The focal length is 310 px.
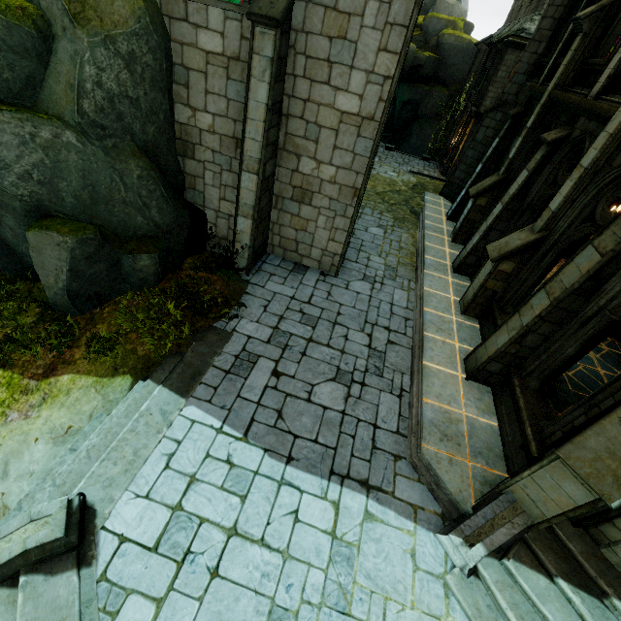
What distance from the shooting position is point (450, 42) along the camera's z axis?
105 feet

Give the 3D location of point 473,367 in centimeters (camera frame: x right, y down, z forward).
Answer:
(397, 139, 759)

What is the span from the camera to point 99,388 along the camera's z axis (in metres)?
6.46

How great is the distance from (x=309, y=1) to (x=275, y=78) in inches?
61.0

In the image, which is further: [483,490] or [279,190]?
[279,190]

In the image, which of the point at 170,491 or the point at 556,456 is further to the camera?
the point at 170,491

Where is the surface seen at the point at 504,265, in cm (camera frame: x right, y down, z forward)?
(520, -121, 834)

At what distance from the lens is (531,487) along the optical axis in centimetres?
491

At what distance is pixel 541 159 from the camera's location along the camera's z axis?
340 inches

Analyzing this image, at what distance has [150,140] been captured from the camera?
686 centimetres

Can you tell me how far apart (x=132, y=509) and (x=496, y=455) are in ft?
21.9

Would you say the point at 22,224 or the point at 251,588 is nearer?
the point at 251,588

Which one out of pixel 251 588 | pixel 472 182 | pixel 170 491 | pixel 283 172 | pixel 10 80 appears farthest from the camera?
pixel 472 182

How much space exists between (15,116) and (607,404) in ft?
35.6

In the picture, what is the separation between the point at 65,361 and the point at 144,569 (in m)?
4.54

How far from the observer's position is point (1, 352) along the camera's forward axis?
6.61 metres

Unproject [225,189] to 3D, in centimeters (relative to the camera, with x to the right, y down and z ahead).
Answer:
(-240, -342, 878)

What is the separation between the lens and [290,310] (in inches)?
345

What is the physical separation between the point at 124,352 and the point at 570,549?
8879 mm

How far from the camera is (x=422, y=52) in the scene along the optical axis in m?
31.1

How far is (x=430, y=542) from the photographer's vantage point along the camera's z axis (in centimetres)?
520

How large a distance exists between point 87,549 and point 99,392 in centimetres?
293

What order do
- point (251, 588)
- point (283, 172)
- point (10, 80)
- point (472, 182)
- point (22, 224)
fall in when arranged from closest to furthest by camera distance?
point (251, 588), point (10, 80), point (22, 224), point (283, 172), point (472, 182)
